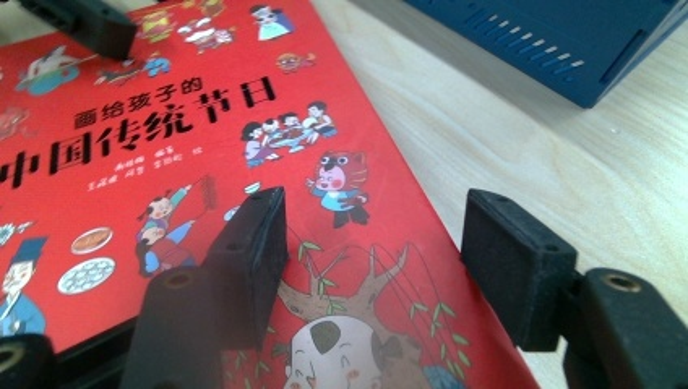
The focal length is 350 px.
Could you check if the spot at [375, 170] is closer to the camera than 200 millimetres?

yes

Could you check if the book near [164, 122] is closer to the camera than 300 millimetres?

yes

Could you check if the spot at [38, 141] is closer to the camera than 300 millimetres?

yes

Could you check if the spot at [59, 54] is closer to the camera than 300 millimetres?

yes

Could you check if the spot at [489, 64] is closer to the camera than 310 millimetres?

yes

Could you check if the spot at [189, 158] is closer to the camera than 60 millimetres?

no

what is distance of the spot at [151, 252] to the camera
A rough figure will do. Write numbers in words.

one hundred millimetres

